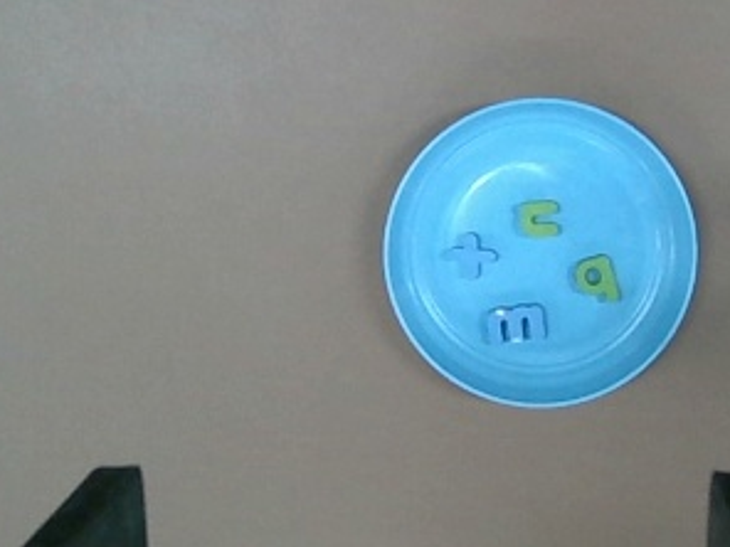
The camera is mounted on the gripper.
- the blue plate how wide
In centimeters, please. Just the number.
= 19.9
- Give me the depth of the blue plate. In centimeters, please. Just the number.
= 62.7
